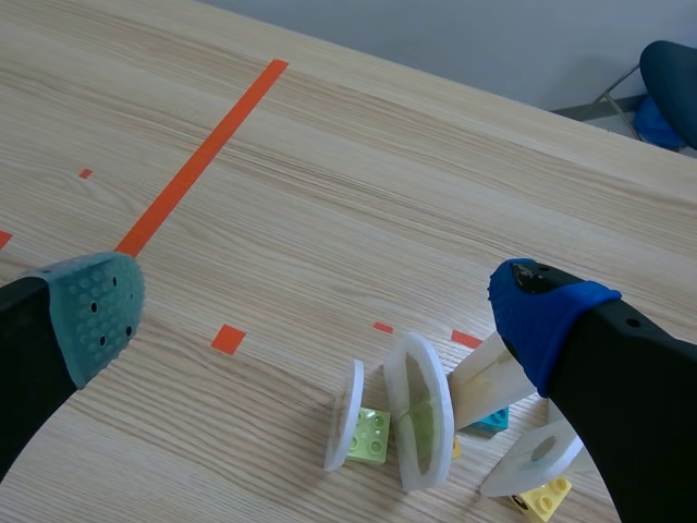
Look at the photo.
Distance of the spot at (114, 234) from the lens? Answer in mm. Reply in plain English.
From the lens, the spot at (114, 234) is about 360 mm away.
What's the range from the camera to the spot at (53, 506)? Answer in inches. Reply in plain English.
In this image, the depth of the spot at (53, 506) is roughly 10.2 in.
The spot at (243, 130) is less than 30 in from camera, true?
Yes
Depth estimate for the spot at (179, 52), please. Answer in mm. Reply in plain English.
The spot at (179, 52) appears at a camera distance of 490 mm.
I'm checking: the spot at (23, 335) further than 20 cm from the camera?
No
